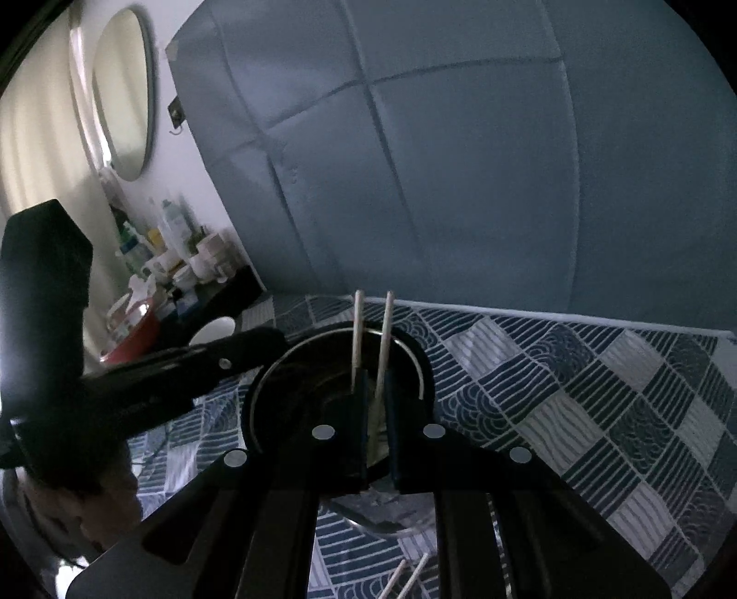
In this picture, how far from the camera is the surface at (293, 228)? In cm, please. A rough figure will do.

45 centimeters.

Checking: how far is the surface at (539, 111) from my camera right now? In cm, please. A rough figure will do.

18 centimeters.

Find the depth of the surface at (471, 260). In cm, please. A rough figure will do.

34 centimeters.

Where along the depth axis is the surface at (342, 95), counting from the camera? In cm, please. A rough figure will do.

26 centimeters.

